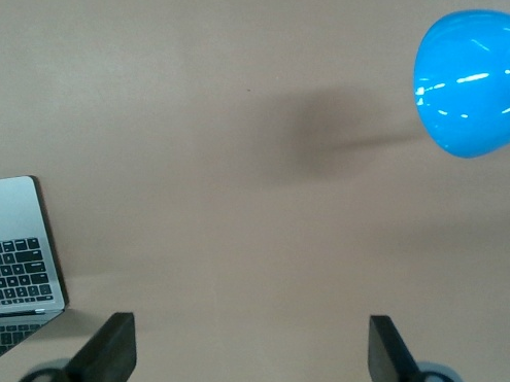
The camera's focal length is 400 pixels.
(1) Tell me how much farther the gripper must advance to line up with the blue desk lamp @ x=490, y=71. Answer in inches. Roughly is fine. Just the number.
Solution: 5
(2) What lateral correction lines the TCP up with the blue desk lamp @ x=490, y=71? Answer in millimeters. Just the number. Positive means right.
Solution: 157
